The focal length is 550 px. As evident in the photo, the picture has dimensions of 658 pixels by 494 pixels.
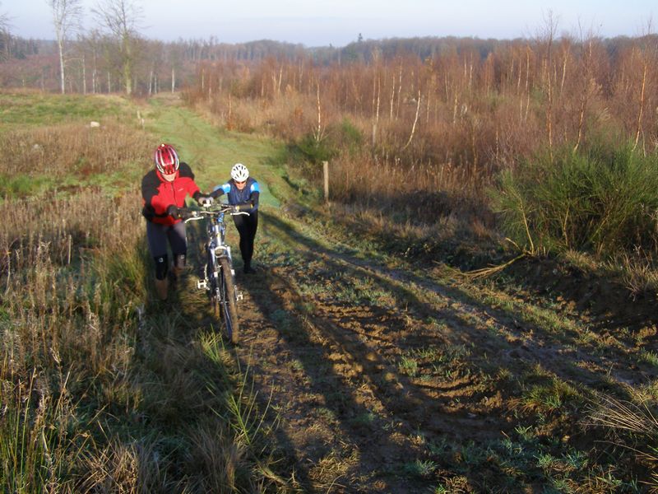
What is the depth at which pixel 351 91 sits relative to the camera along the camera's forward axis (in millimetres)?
35375

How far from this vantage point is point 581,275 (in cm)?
704

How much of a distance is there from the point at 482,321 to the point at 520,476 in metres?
2.77

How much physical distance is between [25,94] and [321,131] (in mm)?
27849

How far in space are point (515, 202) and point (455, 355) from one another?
3.76 meters

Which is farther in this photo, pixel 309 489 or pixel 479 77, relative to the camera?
pixel 479 77

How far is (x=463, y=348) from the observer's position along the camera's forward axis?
207 inches

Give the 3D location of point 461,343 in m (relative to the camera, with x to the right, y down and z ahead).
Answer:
(1.32, 0.96, 5.49)

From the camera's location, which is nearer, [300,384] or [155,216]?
[300,384]

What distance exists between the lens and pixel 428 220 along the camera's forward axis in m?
11.6

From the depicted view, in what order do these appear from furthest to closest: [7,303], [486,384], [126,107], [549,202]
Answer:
[126,107], [549,202], [7,303], [486,384]

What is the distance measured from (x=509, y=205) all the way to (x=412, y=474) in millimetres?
5545

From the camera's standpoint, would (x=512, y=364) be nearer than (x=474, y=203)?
Yes

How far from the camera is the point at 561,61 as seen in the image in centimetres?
1048

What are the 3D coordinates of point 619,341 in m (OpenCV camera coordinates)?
(2.93, 0.95, 5.55)

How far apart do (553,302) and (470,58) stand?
105 ft

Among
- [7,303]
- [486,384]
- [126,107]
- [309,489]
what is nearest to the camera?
[309,489]

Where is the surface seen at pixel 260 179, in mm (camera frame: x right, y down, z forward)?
(-2151, -2100, 17281)

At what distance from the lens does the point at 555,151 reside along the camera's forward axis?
819 cm

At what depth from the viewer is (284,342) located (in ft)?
18.3

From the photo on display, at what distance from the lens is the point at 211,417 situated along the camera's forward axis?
157 inches

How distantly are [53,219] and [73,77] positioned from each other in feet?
243

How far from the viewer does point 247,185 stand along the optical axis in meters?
7.30
